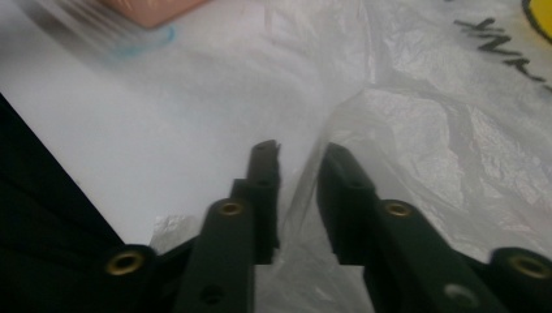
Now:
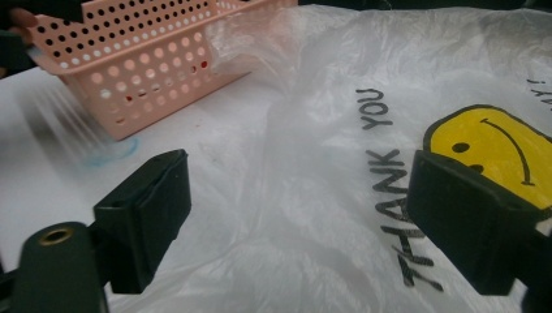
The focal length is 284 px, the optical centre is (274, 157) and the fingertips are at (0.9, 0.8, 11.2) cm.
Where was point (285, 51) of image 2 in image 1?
out of view
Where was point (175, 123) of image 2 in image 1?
[214, 9]
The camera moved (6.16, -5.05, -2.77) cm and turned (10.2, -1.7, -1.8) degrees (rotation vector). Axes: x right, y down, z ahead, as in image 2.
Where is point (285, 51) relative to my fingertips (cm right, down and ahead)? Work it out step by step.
Same point in image 1: out of view, so can't triangulate
Estimated depth ≈ 33.6 cm
Right of the camera = (x − centre x) × depth ÷ focal length = (285 − 274) × 33.6 ÷ 284 = 1.3 cm
Down from the camera = (y − centre y) × depth ÷ focal length = (51 − 157) × 33.6 ÷ 284 = -12.5 cm
Offset = (right, down, depth) − fingertips = (1.3, -12.5, 33.6) − (0.9, 0.8, 11.2) = (0.4, -13.3, 22.4) cm
Between the fingers? no
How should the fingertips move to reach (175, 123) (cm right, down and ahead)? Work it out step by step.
Same point in image 1: (214, 9)
Lens distortion: small
Without the rotation = (214, 9) rotated by (-10.2, 1.7, 1.8) degrees = (230, 67)
Parallax in y = 67 − 123 = -56 px
Pixels from centre = 67 − 157 = -90 px
Depth = (focal length × move down − pixels from centre × move ahead) ÷ parallax = (284 × (-5.05) − (-90) × (-2.77)) ÷ (-56) = (-1434.2 − 249.3) ÷ (-56) = -1683.5 ÷ (-56) = 30.1 cm
Right of the camera = (x − centre x) × depth ÷ focal length = (175 − 274) × 30.1 ÷ 284 = -10.5 cm
Down from the camera = (y − centre y) × depth ÷ focal length = (123 − 157) × 30.1 ÷ 284 = -3.6 cm
Offset = (right, down, depth) − fingertips = (-10.5, -3.6, 30.1) − (0.9, 0.8, 11.2) = (-11.4, -4.4, 18.9) cm
Between the fingers? no
